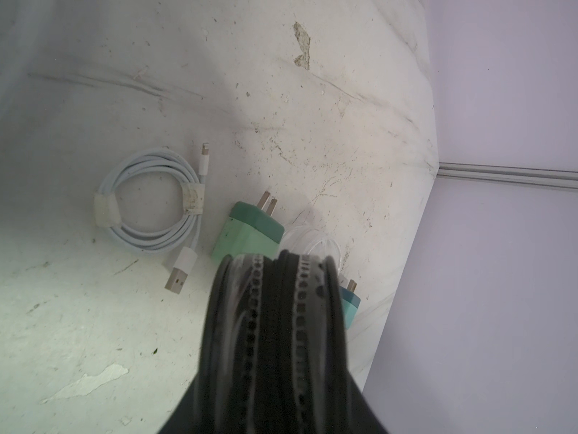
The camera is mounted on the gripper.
The surface at <455, 234> is how far from the camera?
(A) 46 inches (B) 79 inches (C) 26 inches (D) 15 inches
C
How far from the camera would you say the surface at <112, 56> is?
(A) 2 inches (B) 1 inch (C) 4 inches
C
Based on this photo, what's the distance between the surface at <50, 216> and the surface at <112, 56>?
(A) 3 inches (B) 2 inches
A
how far the surface at <455, 234> from the surface at <173, 146>
(A) 63 inches (B) 13 inches (C) 29 inches
C
What's the distance to the surface at <189, 258> from the camera position?
(A) 11 inches (B) 6 inches
B
Depth reading at the surface at <50, 216>?
(A) 3 inches (B) 4 inches
B
distance from camera to the surface at <314, 185>?
(A) 10 inches (B) 5 inches
A
